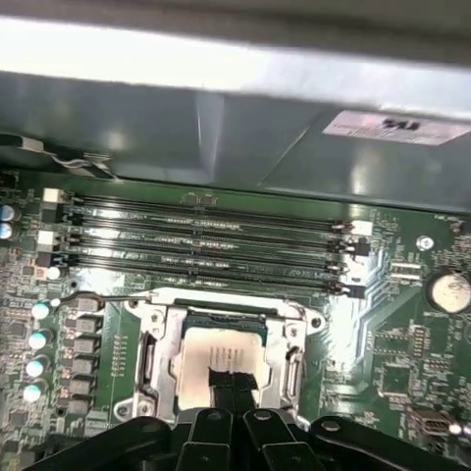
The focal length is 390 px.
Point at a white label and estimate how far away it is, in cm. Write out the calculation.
Pixel: (378, 127)
Opposite edges: (332, 121), (460, 135)
Size in pixels = sqrt((460 - 332)^2 + (135 - 121)^2) = 129 px
Actual size: about 3.0 cm
Depth = focal length * actual size / size in pixels = 390 * 3.0 / 129 = 9.1 cm
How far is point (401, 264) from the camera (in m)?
0.203
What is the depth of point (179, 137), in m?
0.134
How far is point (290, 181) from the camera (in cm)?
17.3
